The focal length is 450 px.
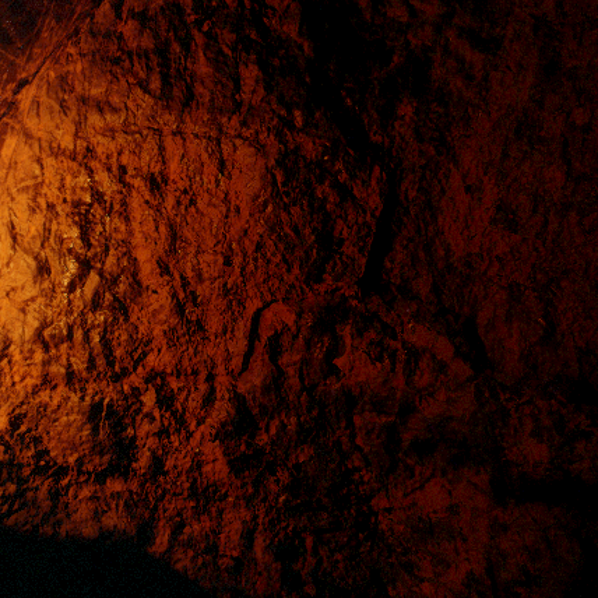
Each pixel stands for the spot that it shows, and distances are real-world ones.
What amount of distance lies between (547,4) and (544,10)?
0.02 meters

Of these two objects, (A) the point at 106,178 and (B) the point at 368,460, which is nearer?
(B) the point at 368,460

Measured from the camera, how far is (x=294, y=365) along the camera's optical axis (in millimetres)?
2070

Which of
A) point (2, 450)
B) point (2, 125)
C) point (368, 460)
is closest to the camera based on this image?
point (368, 460)

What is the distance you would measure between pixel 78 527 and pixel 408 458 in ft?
5.63

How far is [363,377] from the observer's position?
1.95 meters

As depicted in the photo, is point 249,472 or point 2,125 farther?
point 2,125

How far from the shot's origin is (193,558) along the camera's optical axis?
2209 mm

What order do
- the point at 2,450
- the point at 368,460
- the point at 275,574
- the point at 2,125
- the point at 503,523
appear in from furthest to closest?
the point at 2,125
the point at 2,450
the point at 275,574
the point at 368,460
the point at 503,523

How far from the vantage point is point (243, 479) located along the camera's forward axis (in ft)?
7.10

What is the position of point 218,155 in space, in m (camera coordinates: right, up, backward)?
(-0.38, 0.68, -2.05)

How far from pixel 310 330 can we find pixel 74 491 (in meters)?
1.53

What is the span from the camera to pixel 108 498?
2.31 m

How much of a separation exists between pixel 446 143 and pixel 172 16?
143 cm

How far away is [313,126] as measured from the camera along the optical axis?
1.84 m

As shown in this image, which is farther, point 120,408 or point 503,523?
point 120,408

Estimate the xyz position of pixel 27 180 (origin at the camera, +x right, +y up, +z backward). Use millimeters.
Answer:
(-1607, 698, -2473)

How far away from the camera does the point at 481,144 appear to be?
162cm

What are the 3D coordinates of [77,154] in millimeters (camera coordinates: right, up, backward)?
(-1256, 819, -2383)

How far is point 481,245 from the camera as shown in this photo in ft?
5.40

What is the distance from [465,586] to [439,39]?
2.05 m

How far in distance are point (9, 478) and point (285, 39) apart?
256cm

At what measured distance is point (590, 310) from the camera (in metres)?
1.36
